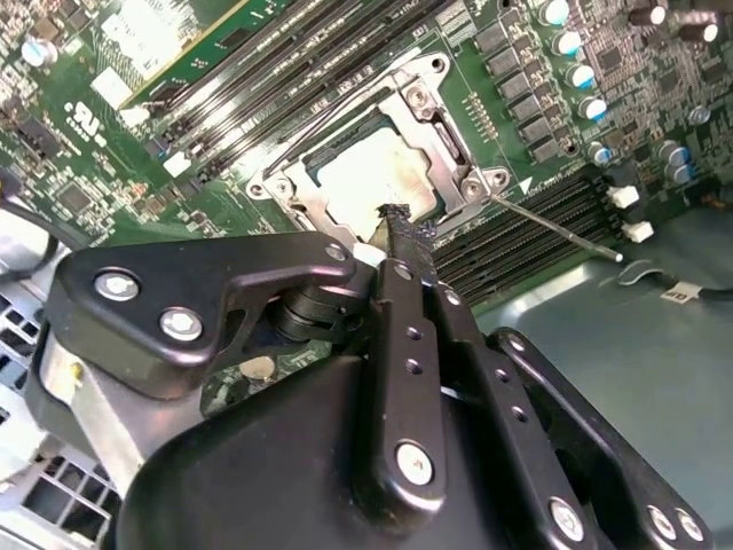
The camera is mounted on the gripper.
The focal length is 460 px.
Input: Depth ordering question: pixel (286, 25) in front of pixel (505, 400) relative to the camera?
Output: Nope.
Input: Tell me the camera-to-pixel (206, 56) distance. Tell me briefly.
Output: Along the camera's viewing axis, pixel (206, 56) is 16.2 cm out.
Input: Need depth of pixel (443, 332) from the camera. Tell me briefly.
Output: The z-distance from the camera to pixel (443, 332) is 10.9 cm.
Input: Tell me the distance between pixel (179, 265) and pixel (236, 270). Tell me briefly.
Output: The segment joining pixel (179, 265) and pixel (236, 270) has a length of 1.1 cm.
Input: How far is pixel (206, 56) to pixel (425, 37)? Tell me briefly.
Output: Pixel (425, 37) lies at a distance from pixel (206, 56) of about 8.2 cm.
